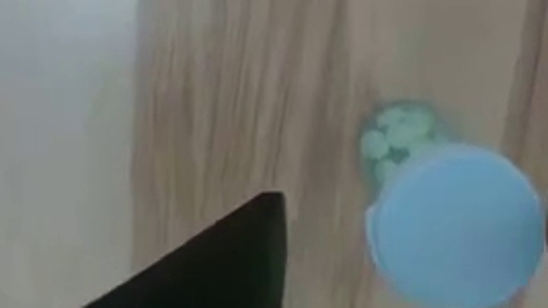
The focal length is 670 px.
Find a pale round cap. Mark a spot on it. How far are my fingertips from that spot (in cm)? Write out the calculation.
Where the fingertips would meet: at (414, 219), depth ≈ 11.0 cm
Pale round cap: at (454, 226), depth ≈ 9.4 cm
Ahead = object depth - fingertip depth = 9.4 - 11.0 = -1.6 cm
Right of the fingertips ≈ 0.4 cm
Down from the fingertips ≈ -0.2 cm
Total distance = √(ahead² + right² + down²) = √((-1.6)² + 0.4² + (-0.2)²) = 1.7 cm
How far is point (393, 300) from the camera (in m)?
0.17
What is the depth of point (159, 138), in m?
0.15
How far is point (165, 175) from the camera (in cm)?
15.5
